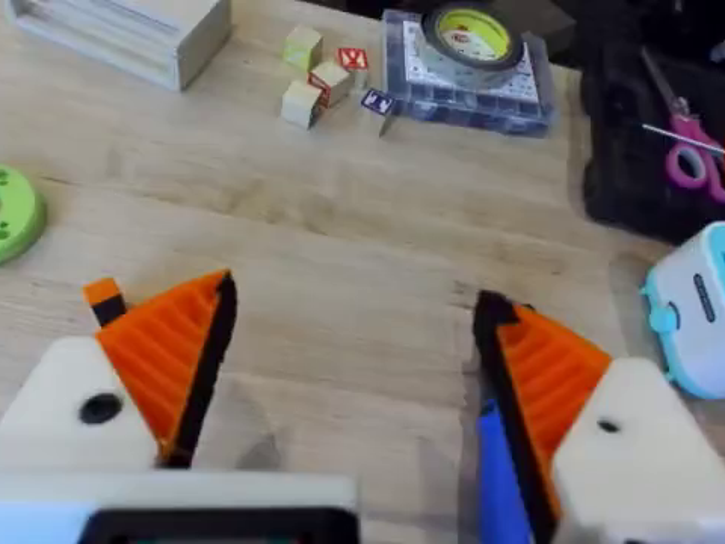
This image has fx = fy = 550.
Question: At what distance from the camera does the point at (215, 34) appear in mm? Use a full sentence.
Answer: The depth of the point at (215, 34) is 556 millimeters.

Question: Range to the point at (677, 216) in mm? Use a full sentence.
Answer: The point at (677, 216) sits 536 millimeters from the camera.

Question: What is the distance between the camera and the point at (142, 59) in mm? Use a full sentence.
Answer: The range from the camera to the point at (142, 59) is 533 millimeters.

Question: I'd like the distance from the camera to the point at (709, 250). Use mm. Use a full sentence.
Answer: The point at (709, 250) sits 459 millimeters from the camera.

